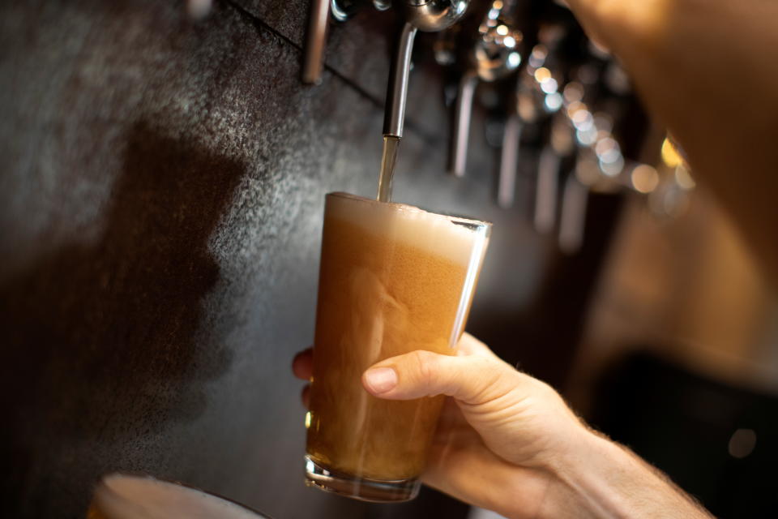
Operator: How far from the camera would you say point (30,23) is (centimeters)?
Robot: 45.7 centimeters
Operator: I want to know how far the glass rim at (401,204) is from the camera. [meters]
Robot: 0.557 meters
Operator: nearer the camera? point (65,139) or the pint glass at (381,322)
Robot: point (65,139)
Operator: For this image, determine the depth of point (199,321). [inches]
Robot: 23.5 inches
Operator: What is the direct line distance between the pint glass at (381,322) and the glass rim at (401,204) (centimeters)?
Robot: 6.0 centimeters
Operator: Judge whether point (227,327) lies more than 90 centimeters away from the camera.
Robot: no
